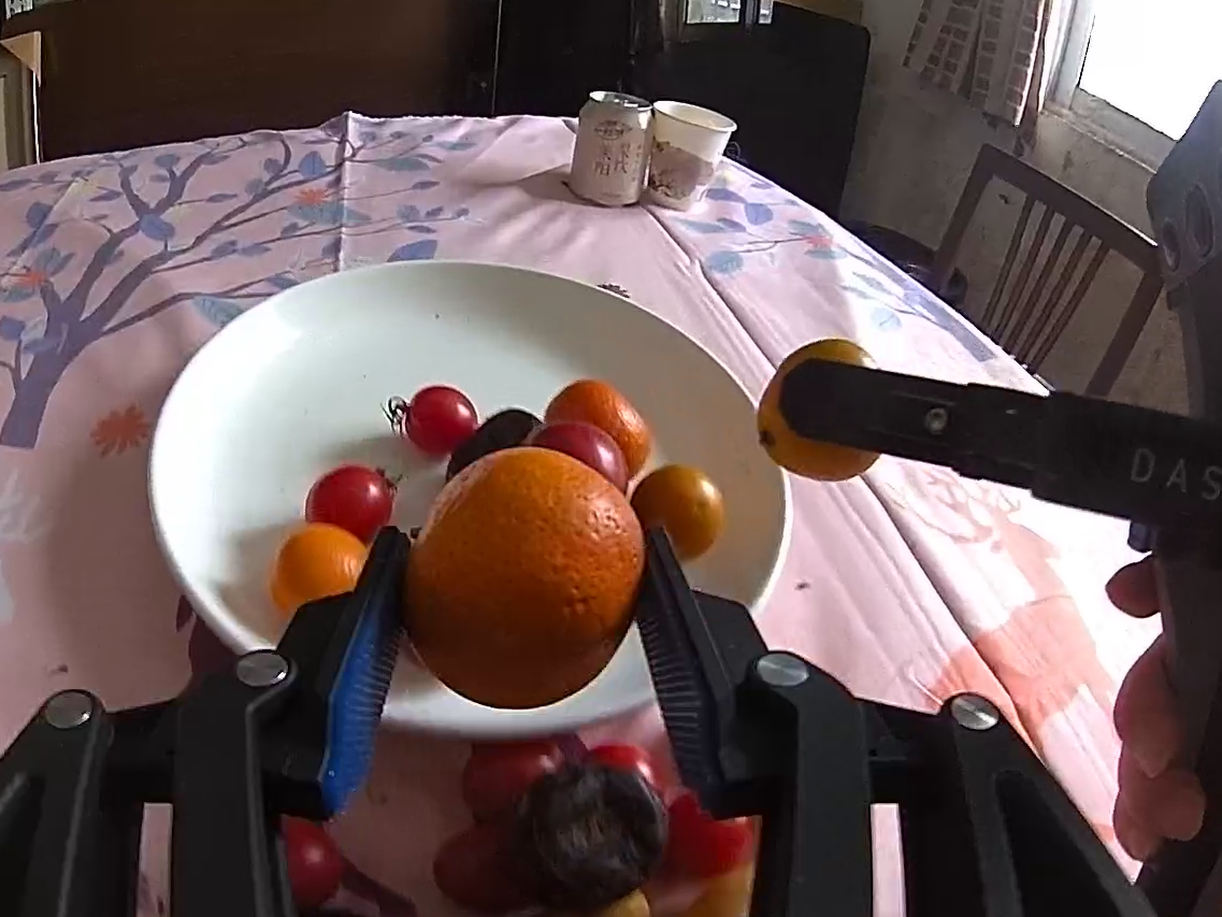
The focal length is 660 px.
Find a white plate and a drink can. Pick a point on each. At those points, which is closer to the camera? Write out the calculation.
White plate: pixel (287, 395), depth ≈ 29.0 cm
Drink can: pixel (609, 167), depth ≈ 53.2 cm
Comparison: 29.0 < 53.2
Closer to the camera: white plate
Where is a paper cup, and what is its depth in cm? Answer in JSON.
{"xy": [687, 138], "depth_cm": 52.2}
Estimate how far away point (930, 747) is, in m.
0.063
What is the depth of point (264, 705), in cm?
6.9
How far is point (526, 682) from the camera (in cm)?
10.0
